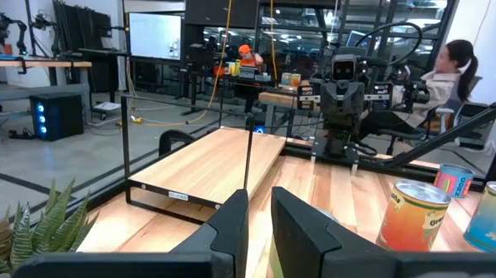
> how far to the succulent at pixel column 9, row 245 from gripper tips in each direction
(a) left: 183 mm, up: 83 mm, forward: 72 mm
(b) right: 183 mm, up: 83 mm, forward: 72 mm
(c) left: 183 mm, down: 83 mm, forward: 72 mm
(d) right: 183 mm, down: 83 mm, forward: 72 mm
c
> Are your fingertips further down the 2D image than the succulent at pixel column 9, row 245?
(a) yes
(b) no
b
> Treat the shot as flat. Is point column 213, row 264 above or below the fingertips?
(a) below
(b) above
a
